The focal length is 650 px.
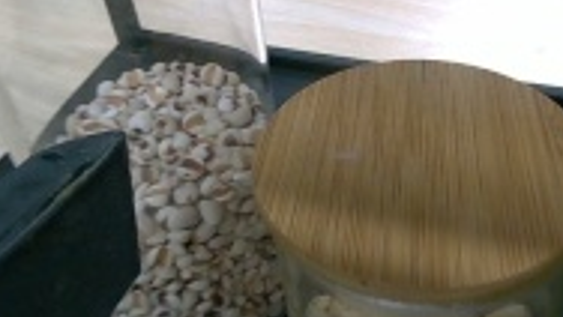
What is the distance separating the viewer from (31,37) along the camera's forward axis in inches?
5.81

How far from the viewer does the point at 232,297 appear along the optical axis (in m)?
0.196

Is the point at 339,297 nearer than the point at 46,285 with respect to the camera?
No

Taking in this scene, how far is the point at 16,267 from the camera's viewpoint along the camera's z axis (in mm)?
71

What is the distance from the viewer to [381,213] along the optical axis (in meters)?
0.136

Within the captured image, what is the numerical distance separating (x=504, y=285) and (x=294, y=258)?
0.138 ft

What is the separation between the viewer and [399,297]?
0.405 ft

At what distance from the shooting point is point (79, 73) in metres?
0.153

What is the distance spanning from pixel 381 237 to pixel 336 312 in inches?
0.76

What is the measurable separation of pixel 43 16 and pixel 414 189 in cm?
8.8

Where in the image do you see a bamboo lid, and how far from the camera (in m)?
[423, 183], 0.140 m

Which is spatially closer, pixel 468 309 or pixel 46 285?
pixel 46 285

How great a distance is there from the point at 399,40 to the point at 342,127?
7.90 inches

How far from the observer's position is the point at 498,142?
0.482 feet

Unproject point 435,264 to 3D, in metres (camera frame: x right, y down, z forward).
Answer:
(0.030, 0.020, 0.124)

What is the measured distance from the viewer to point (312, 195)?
0.141 meters

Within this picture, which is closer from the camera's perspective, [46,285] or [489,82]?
[46,285]

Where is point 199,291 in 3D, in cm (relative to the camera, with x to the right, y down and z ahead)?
(-2.2, 3.7, 19.0)
